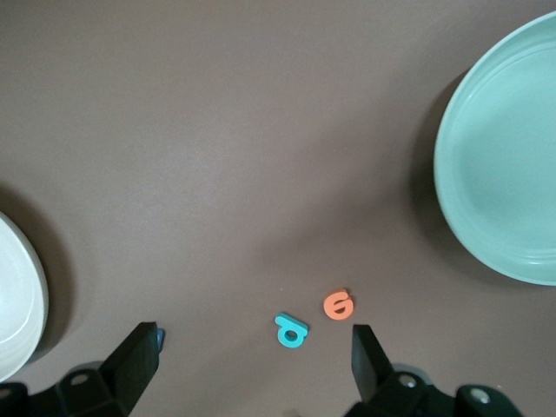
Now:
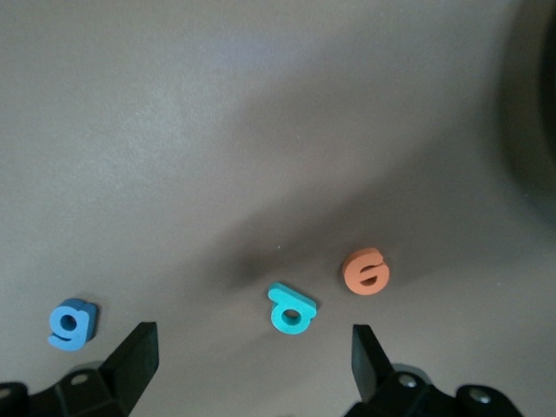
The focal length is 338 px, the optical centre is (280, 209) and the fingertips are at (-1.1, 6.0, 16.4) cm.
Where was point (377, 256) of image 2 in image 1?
[344, 294]
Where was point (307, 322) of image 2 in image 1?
[301, 339]
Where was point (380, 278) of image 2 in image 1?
[347, 308]
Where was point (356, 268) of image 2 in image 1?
[331, 302]
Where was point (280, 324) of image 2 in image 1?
[283, 340]
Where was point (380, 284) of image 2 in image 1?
[348, 312]
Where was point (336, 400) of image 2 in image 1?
[327, 397]
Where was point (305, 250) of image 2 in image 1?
[298, 291]
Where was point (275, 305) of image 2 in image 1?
[280, 327]
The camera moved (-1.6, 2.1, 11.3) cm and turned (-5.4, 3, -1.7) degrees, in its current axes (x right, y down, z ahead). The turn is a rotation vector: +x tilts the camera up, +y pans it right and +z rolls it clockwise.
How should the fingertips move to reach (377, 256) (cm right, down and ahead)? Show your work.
Match in image 1: (344, 294)
Lens distortion: small
With the camera's turn undone = (344, 294) rotated by (5.4, -3, 1.7) degrees = (323, 262)
Parallax in x = 323 − 377 = -54 px
Pixels from centre = 323 − 280 = 43 px
Depth = (focal length × move right − pixels from centre × move ahead) / parallax = (338 × (-1.6) − 43 × 11.3) / (-54) = (-540.8 − 485.9) / (-54) = -1026.7 / (-54) = 19.0 cm
Right of the camera = (x − centre x) × depth / focal length = (377 − 280) × 19.0 / 338 = 5.5 cm
Down from the camera = (y − centre y) × depth / focal length = (256 − 209) × 19.0 / 338 = 2.6 cm
From the fingertips = (right, down, depth) − fingertips = (5.5, 2.6, 19.0) − (-1.1, 6.0, 16.4) = (6.6, -3.4, 2.6) cm
If I closed now, would that point be between the fingertips? no
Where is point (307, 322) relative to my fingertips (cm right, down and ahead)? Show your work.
Match in image 1: (301, 339)
Lens distortion: small
With the camera's turn undone = (301, 339) rotated by (5.4, -3, 1.7) degrees = (280, 304)
Parallax in x = 280 − 307 = -27 px
Pixels from centre = 280 − 280 = 0 px
Depth = (focal length × move right − pixels from centre × move ahead) / parallax = (338 × (-1.6) − 0 × 11.3) / (-27) = (-540.8 − 0) / (-27) = -540.8 / (-27) = 20.0 cm
Right of the camera = (x − centre x) × depth / focal length = (307 − 280) × 20.0 / 338 = 1.6 cm
Down from the camera = (y − centre y) × depth / focal length = (322 − 209) × 20.0 / 338 = 6.7 cm
From the fingertips = (right, down, depth) − fingertips = (1.6, 6.7, 20.0) − (-1.1, 6.0, 16.4) = (2.7, 0.7, 3.6) cm
If I closed now, would that point be between the fingertips? no
